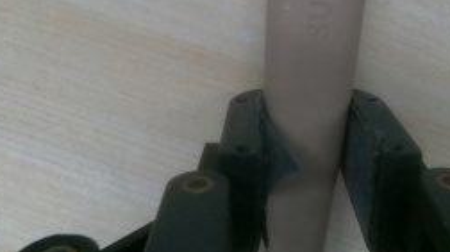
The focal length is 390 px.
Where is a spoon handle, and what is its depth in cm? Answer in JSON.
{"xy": [313, 40], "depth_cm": 8.4}
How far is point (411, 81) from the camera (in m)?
0.125
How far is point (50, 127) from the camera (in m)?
0.130
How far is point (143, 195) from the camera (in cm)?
13.5
